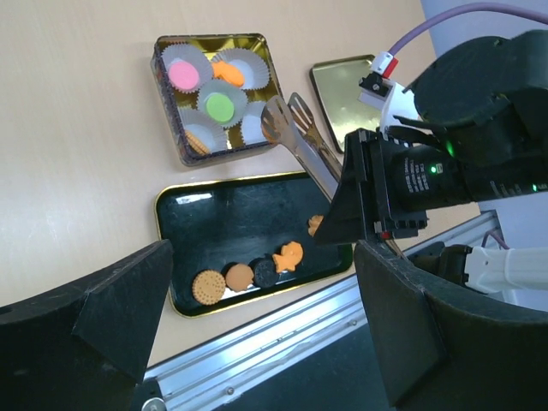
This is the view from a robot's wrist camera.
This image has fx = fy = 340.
The forward distance from the fingertips along the tool axis to the orange cookie at (208, 286) is 13.2 cm.
In the photo, the orange cookie at (208, 286) is found to the left of the gripper.
For the fingers to line up with the pink cookie at (183, 74), the hand should shift 12.8 cm to the left.
